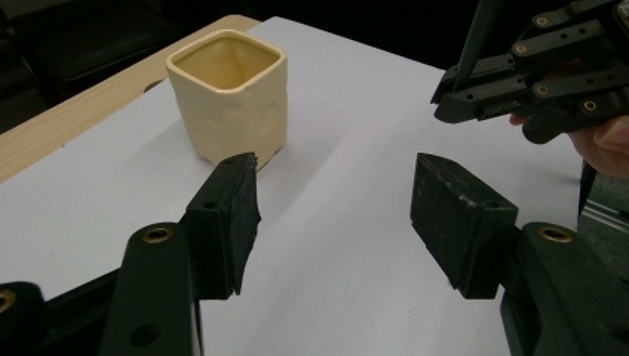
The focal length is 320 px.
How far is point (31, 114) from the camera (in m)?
1.28
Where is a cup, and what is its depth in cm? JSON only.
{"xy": [227, 71], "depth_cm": 32.4}
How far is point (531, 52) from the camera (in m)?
0.17
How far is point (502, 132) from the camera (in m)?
0.40
